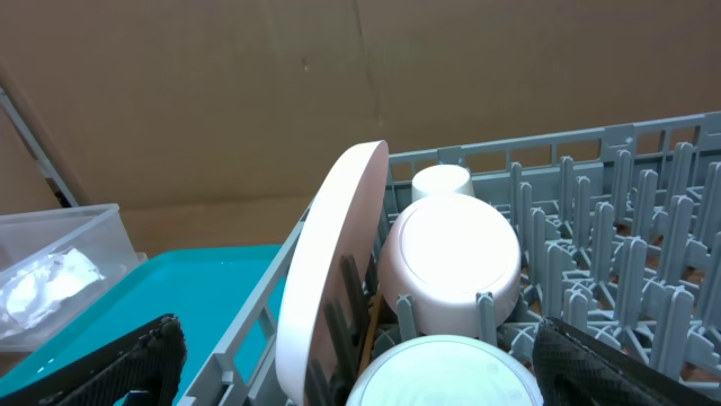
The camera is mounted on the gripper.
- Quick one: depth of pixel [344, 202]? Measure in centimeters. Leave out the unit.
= 19.9
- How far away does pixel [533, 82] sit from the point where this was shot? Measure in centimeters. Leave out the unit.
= 51.9
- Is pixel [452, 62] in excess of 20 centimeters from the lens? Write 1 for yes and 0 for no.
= 1
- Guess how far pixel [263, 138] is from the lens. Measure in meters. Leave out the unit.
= 0.671
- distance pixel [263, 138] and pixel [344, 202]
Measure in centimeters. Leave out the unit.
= 51.3
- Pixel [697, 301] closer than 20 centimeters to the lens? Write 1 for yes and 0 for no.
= 0
